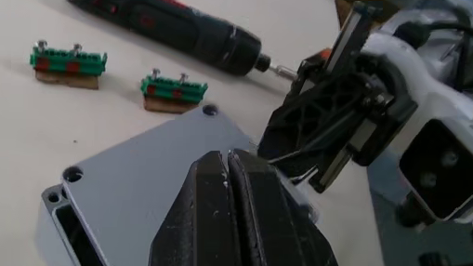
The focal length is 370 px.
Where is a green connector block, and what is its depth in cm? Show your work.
Pixel: (162, 87)
Endpoints: (141, 85), (204, 94)
Span in the image = √((204 - 141)² + (94 - 85)²) = 64 px
Actual span ≈ 4.7 cm
Distance = focal length · actual span / span in the image = 370 · 4.7 / 64 = 27.2 cm
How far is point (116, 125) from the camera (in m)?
0.245
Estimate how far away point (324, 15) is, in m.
0.516
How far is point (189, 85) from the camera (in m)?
0.270
